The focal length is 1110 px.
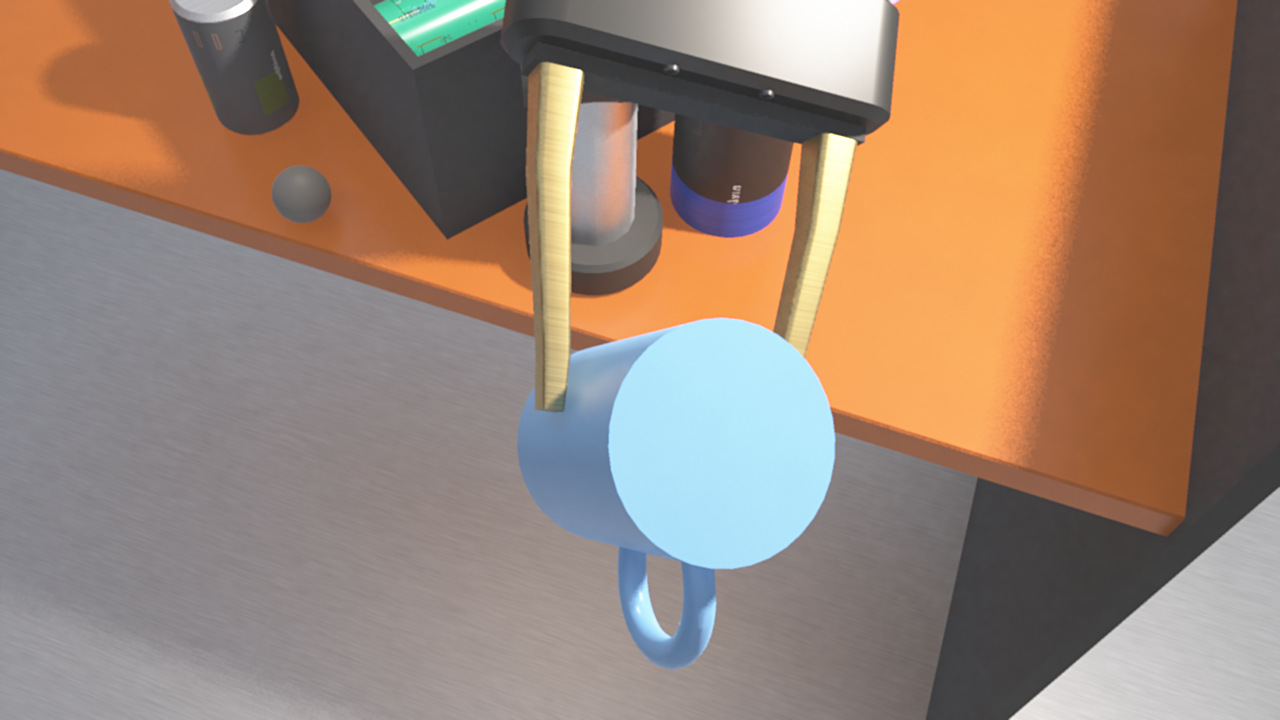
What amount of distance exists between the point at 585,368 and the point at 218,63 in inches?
23.55

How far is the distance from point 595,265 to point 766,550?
19.24 inches

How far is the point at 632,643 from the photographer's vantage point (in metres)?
1.47

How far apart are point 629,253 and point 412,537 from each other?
0.87 metres

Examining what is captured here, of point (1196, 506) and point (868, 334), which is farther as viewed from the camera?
point (868, 334)

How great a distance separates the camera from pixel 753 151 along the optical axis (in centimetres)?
76.6

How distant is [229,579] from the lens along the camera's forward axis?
1.50 metres

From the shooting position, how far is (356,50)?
0.78 m

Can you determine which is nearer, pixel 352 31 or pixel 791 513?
pixel 791 513

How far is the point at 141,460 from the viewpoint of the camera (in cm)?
159.4

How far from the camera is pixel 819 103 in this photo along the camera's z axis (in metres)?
0.37

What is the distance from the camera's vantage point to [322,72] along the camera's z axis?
0.90 meters

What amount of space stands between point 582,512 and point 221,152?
656 millimetres

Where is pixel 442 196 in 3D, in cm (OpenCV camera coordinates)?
(-14.2, -11.7, 79.9)

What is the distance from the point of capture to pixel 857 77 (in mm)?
372

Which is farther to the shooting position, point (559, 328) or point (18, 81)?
point (18, 81)

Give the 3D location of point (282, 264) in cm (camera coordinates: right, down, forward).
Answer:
(-57.3, -15.3, 178.4)

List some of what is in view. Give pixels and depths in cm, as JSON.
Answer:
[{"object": "mug", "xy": [683, 461], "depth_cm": 30.9}]
